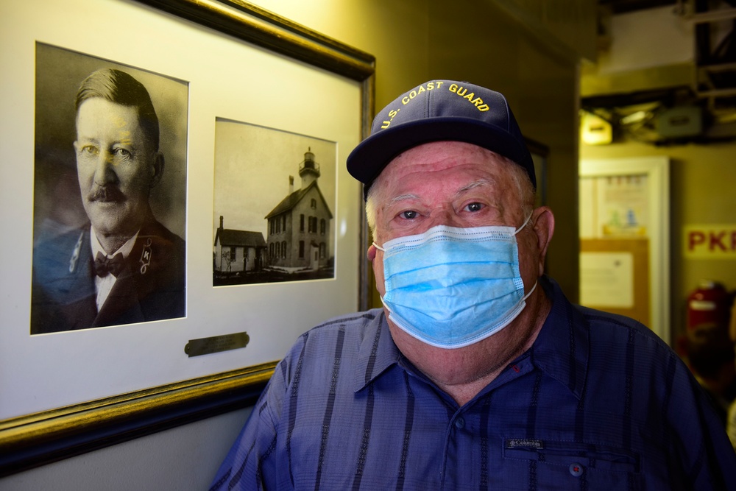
- Does point (17,362) or the blue surgical face mask at (454,283) sit farther from the camera?
- The blue surgical face mask at (454,283).
- Does point (51,413) or the cap brim at (431,132) sit farther from the camera?
- The cap brim at (431,132).
- Give an estimate of the distance between the cap brim at (431,132) and point (51,413). (Unit: mm) Roughly is fine.
- About 461 mm.
- Let me know whether the navy blue baseball cap at (439,126) is farther from the camera than 2000 mm. (yes/no)
- No.
- How far off is point (216,336) from whoever took this picture? (Unit: mm) Roughly is fine.
- About 754 mm.
- I'm wondering how far the blue surgical face mask at (454,283) is from the navy blue baseball cap at (439,126). (Unit: mm) Roughly is fine.
- About 170 mm.
